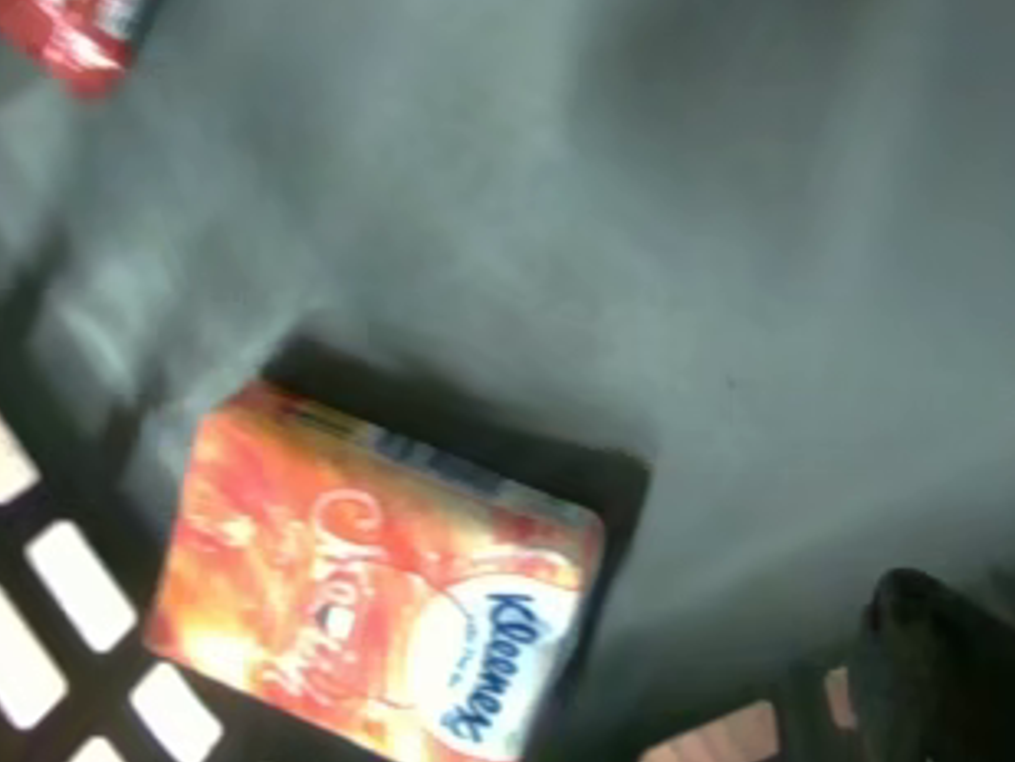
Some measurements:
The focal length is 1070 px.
1. width of the red packet seen at [379, 576]? No need to be exact. Tell me briefly.
Around 3 inches across.
2. Report the depth value at the red packet seen at [379, 576]. No need to be exact. Tell me briefly.
Approximately 7 inches.
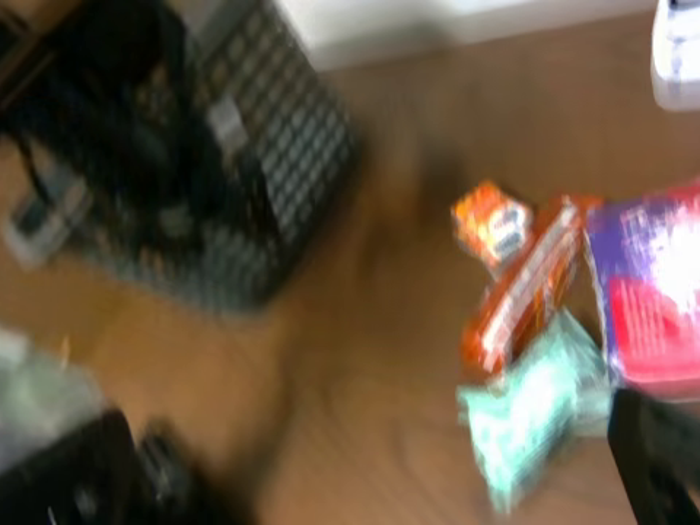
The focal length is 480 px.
3. width of the orange packet seen at [522, 301]? No need to be exact. Tell me briefly.
Around 2 inches across.
4. Report the depth value at the orange packet seen at [522, 301]. No need to be exact. Tell me briefly.
Approximately 16 inches.
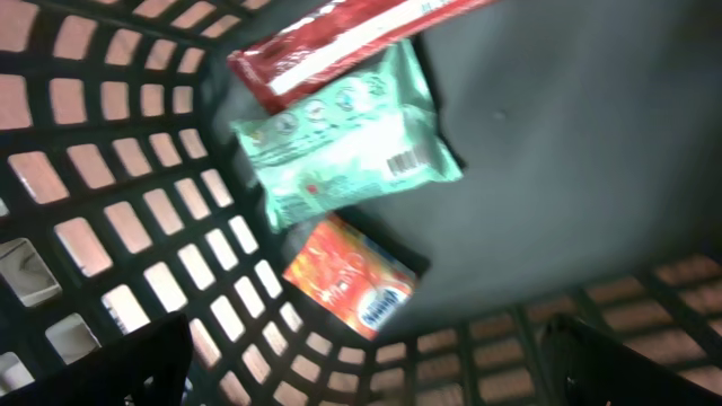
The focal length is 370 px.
5. Report the depth value at the red packet seen at [344, 271]. No need to be exact. Tell me briefly.
Approximately 9 inches.
